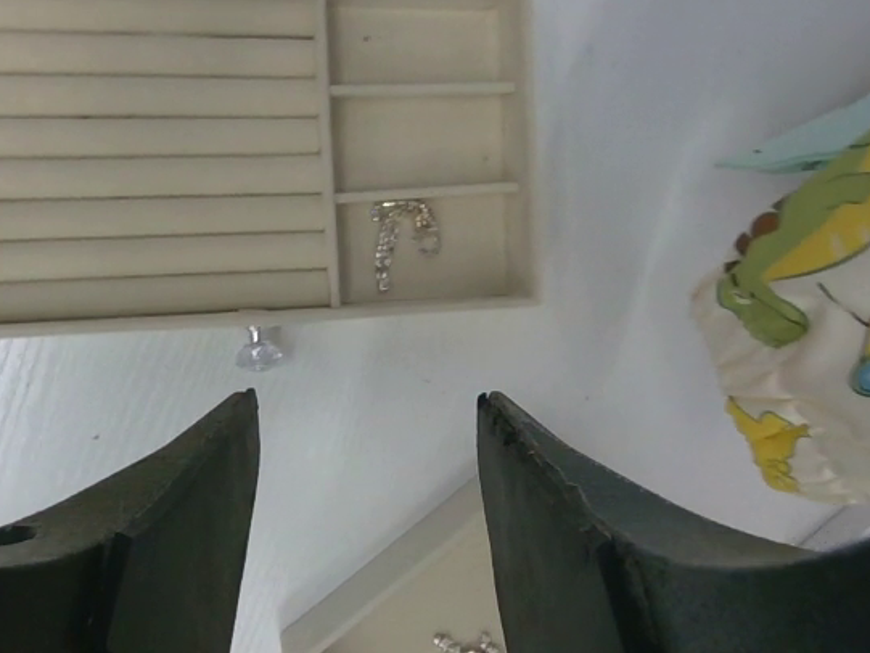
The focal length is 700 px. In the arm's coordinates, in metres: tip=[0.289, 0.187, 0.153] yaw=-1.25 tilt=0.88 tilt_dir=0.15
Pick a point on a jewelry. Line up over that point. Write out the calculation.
Jewelry: pixel (388, 211)
Spot straight below the gripper: (301, 360)
Offset right in the image ≈ 0.036 m
Offset up in the image ≈ 0.062 m
Image right, in the arm's axes = (cos(yaw), sin(yaw)) = (cos(-1.25), sin(-1.25)) = (0.315, -0.949)
Image up, in the arm's axes = (-sin(yaw), cos(yaw)) = (0.949, 0.315)
Move = offset right × image right + offset up × image up = 0.036 × (0.315, -0.949) + 0.062 × (0.949, 0.315) = (0.070, -0.015) m
Goal = tip + move = (0.289, 0.187) + (0.070, -0.015) = (0.359, 0.172) m
Distance to move = √(0.070² + (-0.015)²) = 0.072 m
Lined up to begin with (within 0.02 m)? 0.072 ≥ 0.02, so no
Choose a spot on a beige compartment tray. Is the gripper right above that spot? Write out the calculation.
Beige compartment tray: pixel (174, 114)
Spot straight below the gripper: (301, 360)
Offset right in the image ≈ -0.050 m
Offset up in the image ≈ 0.095 m
Image right, in the arm's axes = (cos(yaw), sin(yaw)) = (cos(-1.25), sin(-1.25)) = (0.315, -0.949)
Image up, in the arm's axes = (-sin(yaw), cos(yaw)) = (0.949, 0.315)
Move = offset right × image right + offset up × image up = -0.050 × (0.315, -0.949) + 0.095 × (0.949, 0.315) = (0.074, 0.077) m
Goal = tip + move = (0.289, 0.187) + (0.074, 0.077) = (0.363, 0.264) m
Distance to move = √(0.074² + 0.077²) = 0.107 m
Lined up (within 0.02 m)? 0.107 ≥ 0.02, so no
